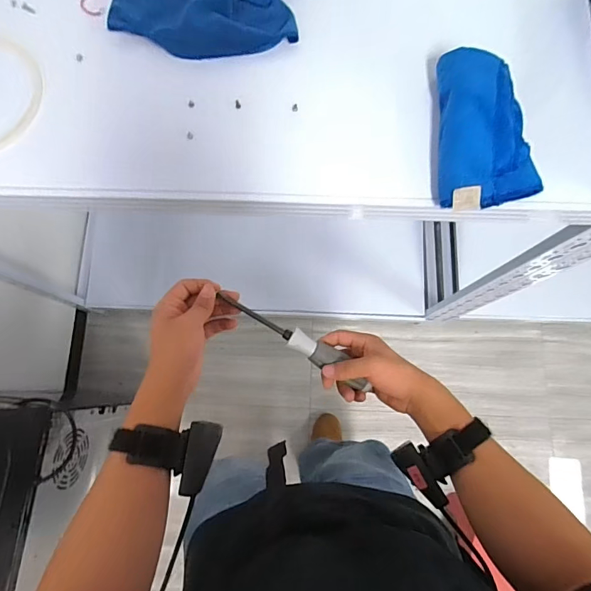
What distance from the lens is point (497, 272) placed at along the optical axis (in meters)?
0.83

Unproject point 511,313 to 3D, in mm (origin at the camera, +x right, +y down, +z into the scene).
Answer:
(794, 66, 1481)

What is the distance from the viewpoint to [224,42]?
55.3cm

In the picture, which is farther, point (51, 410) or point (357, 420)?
point (357, 420)

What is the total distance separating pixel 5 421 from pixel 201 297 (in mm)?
363

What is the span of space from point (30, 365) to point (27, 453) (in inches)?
22.62

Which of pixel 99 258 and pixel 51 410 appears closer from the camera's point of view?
pixel 51 410

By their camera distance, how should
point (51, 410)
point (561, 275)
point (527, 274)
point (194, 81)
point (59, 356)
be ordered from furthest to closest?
1. point (561, 275)
2. point (59, 356)
3. point (527, 274)
4. point (51, 410)
5. point (194, 81)

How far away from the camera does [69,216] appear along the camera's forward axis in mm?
1181

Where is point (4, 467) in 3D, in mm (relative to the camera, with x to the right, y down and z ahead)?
(-400, 237, 551)

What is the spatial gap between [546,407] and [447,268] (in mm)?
564

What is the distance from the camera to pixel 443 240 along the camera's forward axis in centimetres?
133.3

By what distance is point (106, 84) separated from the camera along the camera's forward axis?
554 mm

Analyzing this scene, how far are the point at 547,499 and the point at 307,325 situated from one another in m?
1.04

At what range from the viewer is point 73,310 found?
1267 millimetres

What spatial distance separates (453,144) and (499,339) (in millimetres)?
1083

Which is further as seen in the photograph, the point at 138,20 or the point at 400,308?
the point at 400,308

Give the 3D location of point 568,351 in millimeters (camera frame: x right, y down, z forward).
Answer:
(956, 194, 1406)

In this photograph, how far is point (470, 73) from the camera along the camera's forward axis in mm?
494

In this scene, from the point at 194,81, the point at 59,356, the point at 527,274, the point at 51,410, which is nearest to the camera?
the point at 194,81

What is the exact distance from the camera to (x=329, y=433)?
1275 mm

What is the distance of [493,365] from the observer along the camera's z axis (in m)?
1.37
